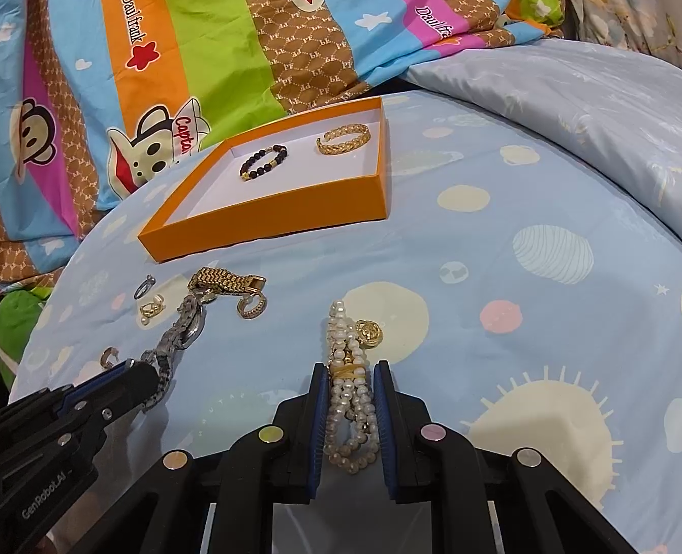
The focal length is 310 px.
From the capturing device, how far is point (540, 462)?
57mm

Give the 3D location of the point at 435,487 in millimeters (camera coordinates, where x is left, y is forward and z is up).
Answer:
(-22, 60, -50)

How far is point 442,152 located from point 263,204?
0.504ft

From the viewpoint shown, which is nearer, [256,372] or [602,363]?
[602,363]

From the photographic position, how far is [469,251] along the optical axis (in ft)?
0.514

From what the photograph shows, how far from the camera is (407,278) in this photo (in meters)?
0.156

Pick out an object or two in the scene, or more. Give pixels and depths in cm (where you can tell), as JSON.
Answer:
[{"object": "orange tray", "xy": [269, 219], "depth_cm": 20.2}, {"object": "pearl bracelet", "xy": [350, 397]}]

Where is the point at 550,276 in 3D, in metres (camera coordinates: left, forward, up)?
(-0.103, 0.131, 0.002)

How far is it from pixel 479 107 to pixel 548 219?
235mm

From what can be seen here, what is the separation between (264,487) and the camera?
0.192 feet

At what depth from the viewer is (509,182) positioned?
0.191 m

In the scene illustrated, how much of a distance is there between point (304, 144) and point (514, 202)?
0.796 ft

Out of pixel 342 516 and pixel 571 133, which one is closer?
pixel 342 516

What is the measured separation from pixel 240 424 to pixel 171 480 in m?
0.071

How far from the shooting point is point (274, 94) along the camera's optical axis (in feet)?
1.460

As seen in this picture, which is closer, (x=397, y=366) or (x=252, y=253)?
(x=397, y=366)

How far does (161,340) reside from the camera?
0.165 metres

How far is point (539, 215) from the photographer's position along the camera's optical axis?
0.530 ft
